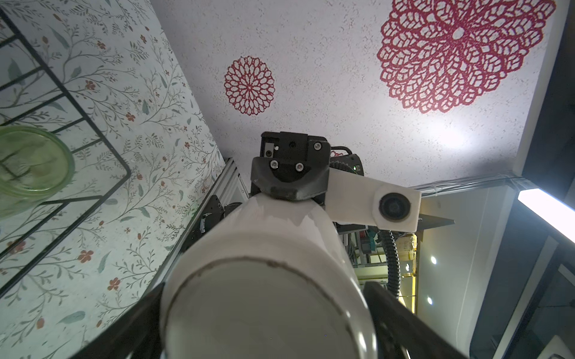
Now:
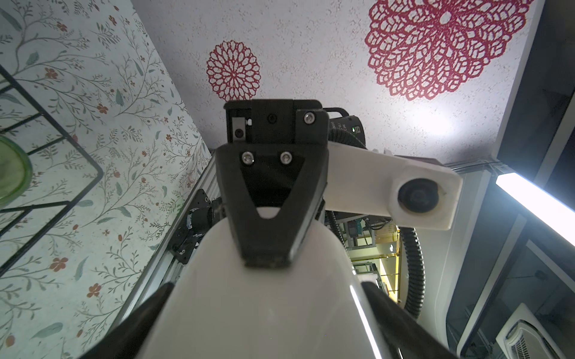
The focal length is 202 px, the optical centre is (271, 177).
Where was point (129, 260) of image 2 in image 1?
[146, 258]
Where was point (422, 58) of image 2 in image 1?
[435, 72]
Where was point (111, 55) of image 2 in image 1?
[140, 70]
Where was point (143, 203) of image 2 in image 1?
[161, 205]
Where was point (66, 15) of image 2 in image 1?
[105, 35]
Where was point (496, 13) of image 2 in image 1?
[511, 28]
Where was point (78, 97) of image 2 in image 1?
[111, 106]
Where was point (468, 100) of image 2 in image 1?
[485, 113]
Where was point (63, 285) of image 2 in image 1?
[88, 276]
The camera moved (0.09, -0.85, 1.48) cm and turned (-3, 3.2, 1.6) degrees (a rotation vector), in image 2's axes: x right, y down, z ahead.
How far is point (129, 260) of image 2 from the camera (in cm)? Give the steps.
In image 1: (146, 258)
Lens distortion: small
Corrected for the turn = (146, 258) rotated by (3, -3.2, -1.6) degrees = (135, 252)
Parallax in y = 252 - 260 = -8 px, too small to triangulate
Depth by eye: about 36.7 cm
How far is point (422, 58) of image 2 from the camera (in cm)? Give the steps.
In image 1: (435, 72)
Lens distortion: small, but non-square pixels can throw off triangulation
Depth by eye: about 55.8 cm
